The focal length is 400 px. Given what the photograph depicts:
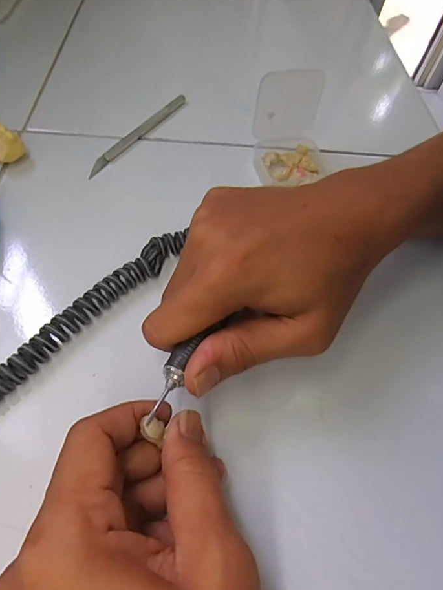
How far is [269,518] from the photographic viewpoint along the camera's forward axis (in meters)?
0.20

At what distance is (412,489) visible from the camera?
0.708 ft

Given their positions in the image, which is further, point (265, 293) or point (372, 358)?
point (372, 358)

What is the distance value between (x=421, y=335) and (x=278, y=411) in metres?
0.11

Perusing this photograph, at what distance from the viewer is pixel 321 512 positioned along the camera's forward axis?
209 millimetres

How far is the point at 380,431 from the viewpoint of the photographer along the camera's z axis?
23.2cm

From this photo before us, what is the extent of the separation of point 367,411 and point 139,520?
13.7cm

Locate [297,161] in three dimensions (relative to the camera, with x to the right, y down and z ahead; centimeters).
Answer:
(6.5, -11.5, 34.0)

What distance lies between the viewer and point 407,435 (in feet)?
0.76

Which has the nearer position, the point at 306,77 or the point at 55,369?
the point at 55,369

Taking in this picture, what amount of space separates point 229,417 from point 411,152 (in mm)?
214

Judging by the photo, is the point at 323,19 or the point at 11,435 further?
the point at 323,19

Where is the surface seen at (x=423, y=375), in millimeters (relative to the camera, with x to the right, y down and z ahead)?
(123, 49, 255)

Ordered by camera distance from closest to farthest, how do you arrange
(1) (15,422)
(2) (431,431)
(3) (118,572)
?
(3) (118,572), (1) (15,422), (2) (431,431)

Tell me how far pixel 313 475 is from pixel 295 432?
0.86 inches

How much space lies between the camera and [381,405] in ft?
0.79

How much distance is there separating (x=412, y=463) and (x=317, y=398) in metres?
0.06

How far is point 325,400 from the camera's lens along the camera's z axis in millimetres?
239

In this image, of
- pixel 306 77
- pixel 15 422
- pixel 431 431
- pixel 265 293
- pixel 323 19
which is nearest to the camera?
pixel 265 293

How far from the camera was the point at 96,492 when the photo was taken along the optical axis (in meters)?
0.14

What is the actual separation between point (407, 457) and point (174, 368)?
135 mm

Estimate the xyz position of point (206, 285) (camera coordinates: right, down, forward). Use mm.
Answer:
(-7, -5, 188)

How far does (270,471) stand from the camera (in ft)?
0.71
